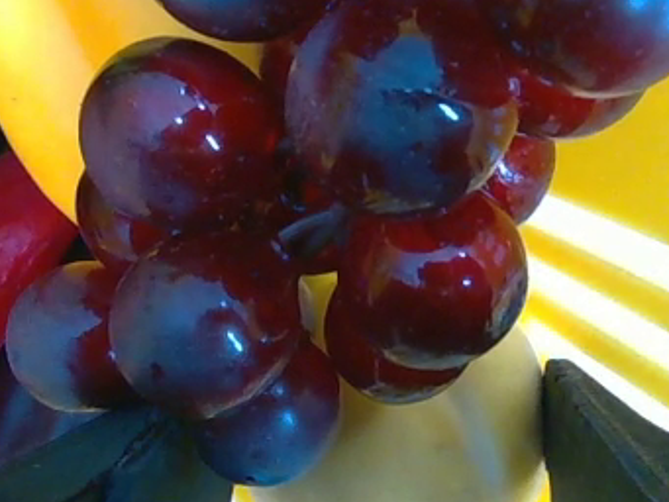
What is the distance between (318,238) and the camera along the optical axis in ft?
0.271

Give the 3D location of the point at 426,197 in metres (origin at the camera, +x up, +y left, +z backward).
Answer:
(0.005, -0.008, -0.066)

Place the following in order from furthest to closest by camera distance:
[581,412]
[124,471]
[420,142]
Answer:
[581,412] → [124,471] → [420,142]

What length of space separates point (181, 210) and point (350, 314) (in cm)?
2.0

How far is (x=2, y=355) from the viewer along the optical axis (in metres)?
0.144

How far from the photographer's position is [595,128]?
75 millimetres

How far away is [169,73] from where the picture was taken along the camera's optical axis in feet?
0.238

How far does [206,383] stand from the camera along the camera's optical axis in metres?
0.077

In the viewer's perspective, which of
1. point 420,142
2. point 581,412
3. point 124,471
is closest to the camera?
point 420,142

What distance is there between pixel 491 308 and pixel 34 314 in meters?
0.058

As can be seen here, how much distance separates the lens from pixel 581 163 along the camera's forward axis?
4.66 inches

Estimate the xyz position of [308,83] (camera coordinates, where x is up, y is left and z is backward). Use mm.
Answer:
(14, 2, -65)

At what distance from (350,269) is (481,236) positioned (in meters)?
0.014

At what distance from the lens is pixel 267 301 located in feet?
0.256

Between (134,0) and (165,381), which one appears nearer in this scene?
(165,381)

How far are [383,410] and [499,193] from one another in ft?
0.138

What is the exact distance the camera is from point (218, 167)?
2.89 inches

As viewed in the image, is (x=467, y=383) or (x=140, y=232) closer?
(x=140, y=232)

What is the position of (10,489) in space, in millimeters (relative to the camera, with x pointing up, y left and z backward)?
(-24, 32, -78)

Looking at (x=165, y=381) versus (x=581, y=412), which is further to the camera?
(x=581, y=412)

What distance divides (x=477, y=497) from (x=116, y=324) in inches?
2.50

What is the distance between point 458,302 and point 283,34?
3.0 cm

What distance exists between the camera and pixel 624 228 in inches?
4.54
